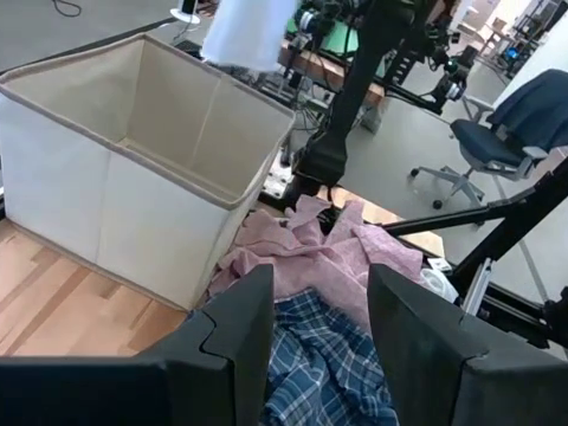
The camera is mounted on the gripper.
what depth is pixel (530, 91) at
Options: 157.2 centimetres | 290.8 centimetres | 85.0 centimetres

290.8 centimetres

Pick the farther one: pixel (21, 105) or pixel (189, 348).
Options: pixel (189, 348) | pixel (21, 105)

pixel (21, 105)

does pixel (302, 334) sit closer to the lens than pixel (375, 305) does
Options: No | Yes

No

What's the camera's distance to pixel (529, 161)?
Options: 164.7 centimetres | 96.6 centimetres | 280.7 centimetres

280.7 centimetres

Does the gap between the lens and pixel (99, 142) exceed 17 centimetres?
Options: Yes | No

Yes

